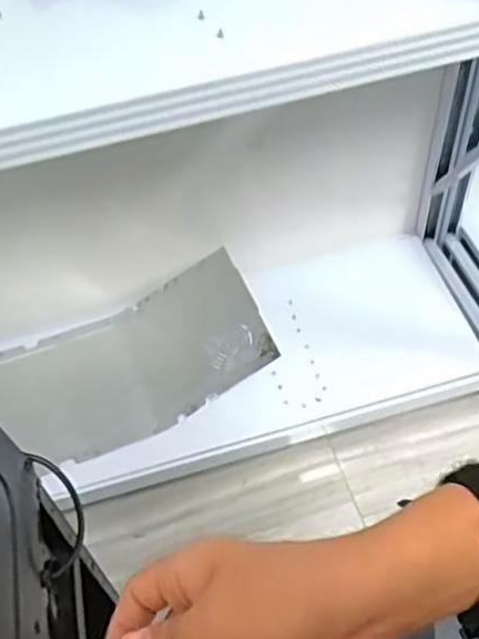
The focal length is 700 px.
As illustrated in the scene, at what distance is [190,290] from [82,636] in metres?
0.86

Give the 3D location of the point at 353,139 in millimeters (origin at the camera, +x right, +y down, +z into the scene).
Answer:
(204, -321, 1274)

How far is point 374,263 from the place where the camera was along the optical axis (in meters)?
1.61

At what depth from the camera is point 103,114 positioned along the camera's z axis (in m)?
0.73

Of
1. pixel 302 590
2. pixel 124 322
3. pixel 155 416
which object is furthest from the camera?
pixel 124 322

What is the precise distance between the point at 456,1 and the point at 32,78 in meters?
0.55

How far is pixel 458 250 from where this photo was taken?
160.4 centimetres

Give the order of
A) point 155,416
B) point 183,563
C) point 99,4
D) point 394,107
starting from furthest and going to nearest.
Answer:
1. point 155,416
2. point 394,107
3. point 99,4
4. point 183,563

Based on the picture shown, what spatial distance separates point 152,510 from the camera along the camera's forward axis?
1.38m

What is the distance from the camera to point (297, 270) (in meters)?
1.57

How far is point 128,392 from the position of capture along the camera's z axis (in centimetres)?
137.8

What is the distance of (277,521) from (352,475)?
0.592 feet

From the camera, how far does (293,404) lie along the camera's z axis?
1.38 metres

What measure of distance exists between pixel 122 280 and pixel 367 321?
52.7cm

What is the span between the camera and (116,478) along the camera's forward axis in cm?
134.9

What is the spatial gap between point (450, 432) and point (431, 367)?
142 mm

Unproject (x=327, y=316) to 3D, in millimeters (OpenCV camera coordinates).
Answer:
(189, -5, 1506)

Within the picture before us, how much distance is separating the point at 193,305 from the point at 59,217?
32.0 cm

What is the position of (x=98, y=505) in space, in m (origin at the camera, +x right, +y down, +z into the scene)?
(-0.270, 0.357, 1.342)

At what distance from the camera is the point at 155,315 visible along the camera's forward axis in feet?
4.94

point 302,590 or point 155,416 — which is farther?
point 155,416

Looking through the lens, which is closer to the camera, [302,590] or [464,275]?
[302,590]

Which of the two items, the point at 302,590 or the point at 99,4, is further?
the point at 99,4
